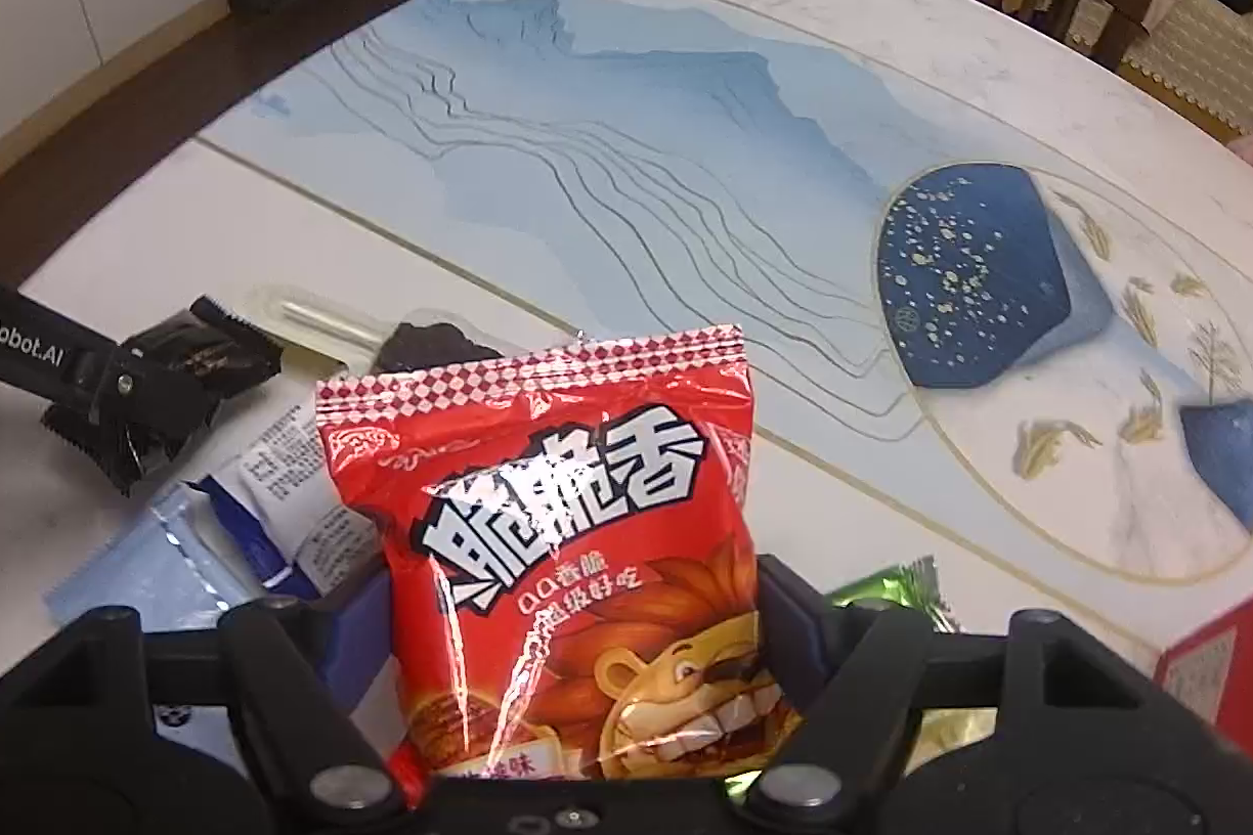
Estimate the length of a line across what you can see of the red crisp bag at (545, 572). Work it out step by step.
True size ≈ 6.1 cm
Edge pixels: (393, 591), (750, 547)
Size in pixels = √((750 - 393)² + (591 - 547)²) = 360 px
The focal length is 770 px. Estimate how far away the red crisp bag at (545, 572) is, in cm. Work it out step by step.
Distance = focal length × true size / size in pixels = 770 × 6.1 / 360 = 13.0 cm
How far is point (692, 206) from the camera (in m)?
0.325
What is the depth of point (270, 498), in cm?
21.4
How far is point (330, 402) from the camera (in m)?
0.130
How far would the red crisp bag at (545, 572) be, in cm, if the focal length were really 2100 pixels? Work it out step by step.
Distance = focal length × true size / size in pixels = 2100 × 6.1 / 360 = 35.6 cm
